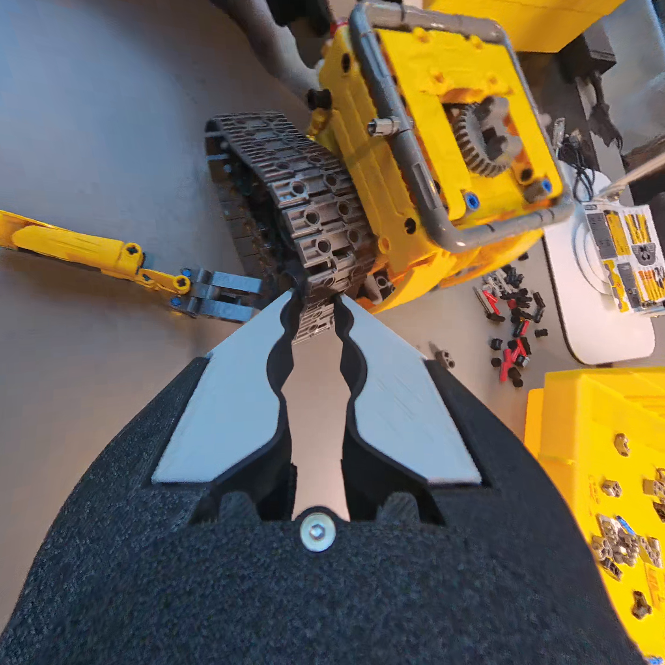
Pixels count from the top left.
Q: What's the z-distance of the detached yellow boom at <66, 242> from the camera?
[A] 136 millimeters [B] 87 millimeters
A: A
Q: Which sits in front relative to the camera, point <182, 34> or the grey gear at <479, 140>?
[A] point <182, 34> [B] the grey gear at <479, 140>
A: B
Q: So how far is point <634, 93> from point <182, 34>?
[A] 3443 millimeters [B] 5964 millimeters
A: A
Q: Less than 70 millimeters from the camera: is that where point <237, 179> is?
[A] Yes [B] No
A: B
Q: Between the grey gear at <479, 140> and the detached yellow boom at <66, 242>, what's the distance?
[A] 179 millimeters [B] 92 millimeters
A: A
